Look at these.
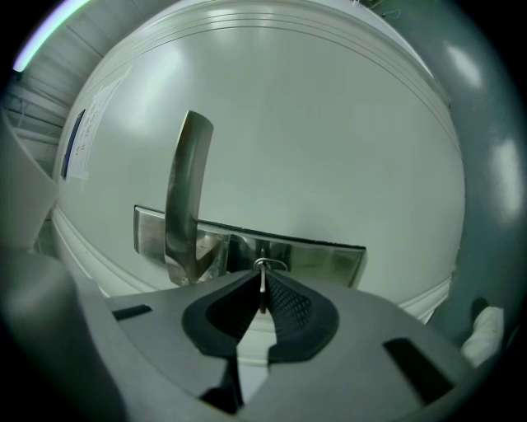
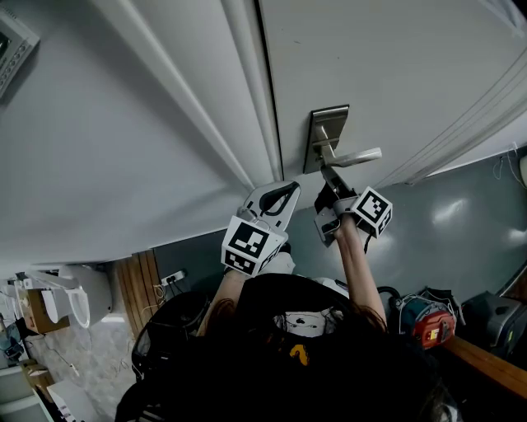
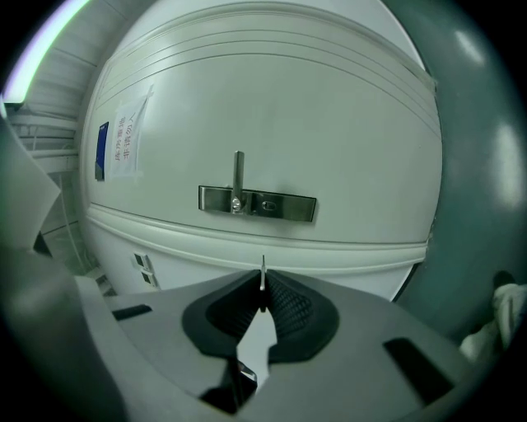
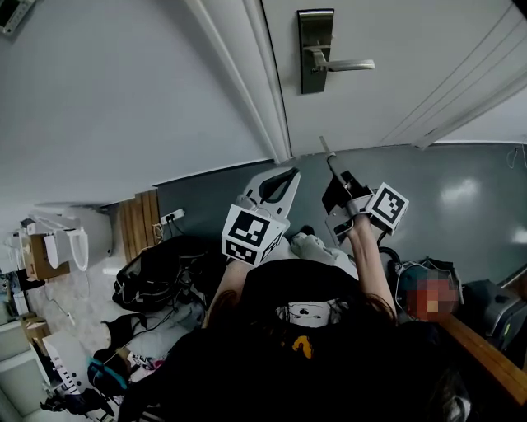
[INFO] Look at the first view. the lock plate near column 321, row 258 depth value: 13.4 cm
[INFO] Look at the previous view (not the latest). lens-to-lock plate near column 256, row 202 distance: 32.6 cm
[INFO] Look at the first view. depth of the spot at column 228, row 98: 12.6 cm
